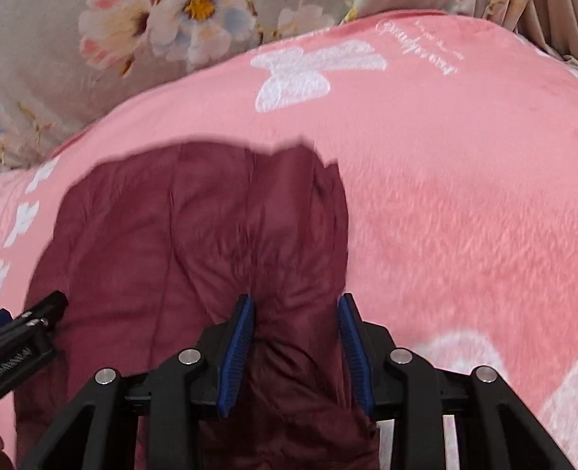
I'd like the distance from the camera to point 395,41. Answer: 436 mm from the camera.
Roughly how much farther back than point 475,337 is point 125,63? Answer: 328 mm farther.
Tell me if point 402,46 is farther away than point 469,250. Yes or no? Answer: yes
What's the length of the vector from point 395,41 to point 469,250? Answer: I get 473 mm.
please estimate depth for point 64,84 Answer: About 423 mm from the camera.
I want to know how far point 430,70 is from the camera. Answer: 341 mm, roughly.
